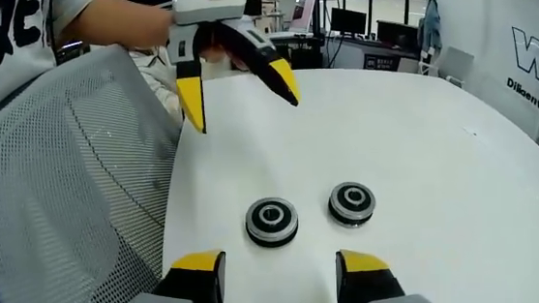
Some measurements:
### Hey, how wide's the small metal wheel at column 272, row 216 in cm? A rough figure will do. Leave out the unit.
4

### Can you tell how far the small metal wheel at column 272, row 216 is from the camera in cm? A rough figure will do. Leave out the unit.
16

